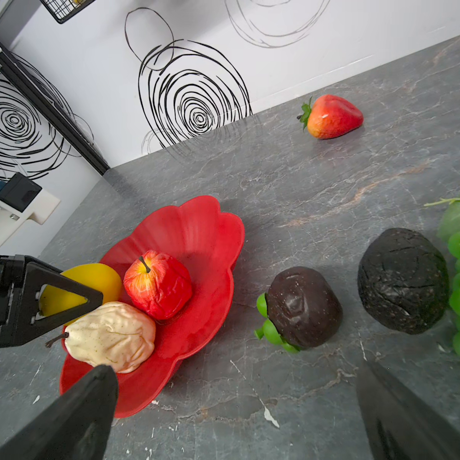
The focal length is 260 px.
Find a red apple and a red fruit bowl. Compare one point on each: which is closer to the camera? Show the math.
Red apple: pixel (158, 285), depth ≈ 27.3 cm
Red fruit bowl: pixel (199, 234), depth ≈ 36.2 cm
Depths: 27.3 < 36.2
Closer: red apple
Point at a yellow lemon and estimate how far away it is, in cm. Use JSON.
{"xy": [99, 276], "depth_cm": 31.2}
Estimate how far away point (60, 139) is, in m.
0.815
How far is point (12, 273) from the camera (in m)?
0.254
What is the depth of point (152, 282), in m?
0.270
